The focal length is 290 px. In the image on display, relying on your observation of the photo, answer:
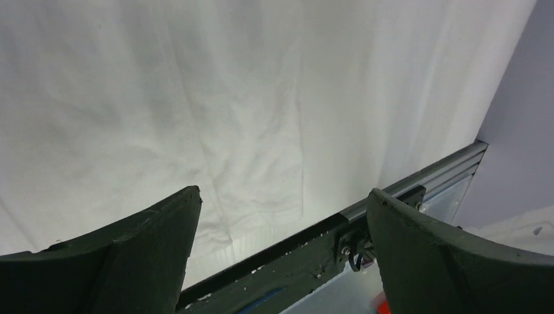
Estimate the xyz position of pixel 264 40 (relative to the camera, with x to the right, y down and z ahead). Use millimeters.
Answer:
(-9, -82, 202)

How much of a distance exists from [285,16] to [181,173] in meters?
0.136

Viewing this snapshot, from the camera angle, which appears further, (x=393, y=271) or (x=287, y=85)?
(x=287, y=85)

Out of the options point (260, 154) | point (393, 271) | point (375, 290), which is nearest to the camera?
point (393, 271)

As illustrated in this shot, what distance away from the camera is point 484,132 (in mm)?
576

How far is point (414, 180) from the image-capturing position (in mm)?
466

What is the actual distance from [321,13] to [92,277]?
0.718 ft

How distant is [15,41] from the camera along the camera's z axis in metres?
0.134

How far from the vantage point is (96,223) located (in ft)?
0.649

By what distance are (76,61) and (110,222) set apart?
0.111 m

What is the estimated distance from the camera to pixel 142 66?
0.549 feet

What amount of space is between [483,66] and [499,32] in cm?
4.6

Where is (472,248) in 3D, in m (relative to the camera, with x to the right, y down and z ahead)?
(0.050, 0.023, 0.072)

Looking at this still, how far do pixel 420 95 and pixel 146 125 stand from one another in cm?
31.4

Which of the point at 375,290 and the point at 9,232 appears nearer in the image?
the point at 9,232

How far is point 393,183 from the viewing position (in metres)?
0.429

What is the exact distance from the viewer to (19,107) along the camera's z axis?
14.6 cm

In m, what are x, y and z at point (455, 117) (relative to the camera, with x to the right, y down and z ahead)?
(0.274, -0.062, 0.437)

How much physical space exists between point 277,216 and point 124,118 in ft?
0.600

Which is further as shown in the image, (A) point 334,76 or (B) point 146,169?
(A) point 334,76

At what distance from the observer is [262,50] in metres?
0.205

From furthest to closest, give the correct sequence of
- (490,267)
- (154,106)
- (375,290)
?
1. (375,290)
2. (154,106)
3. (490,267)

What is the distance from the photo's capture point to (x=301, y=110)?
10.01 inches
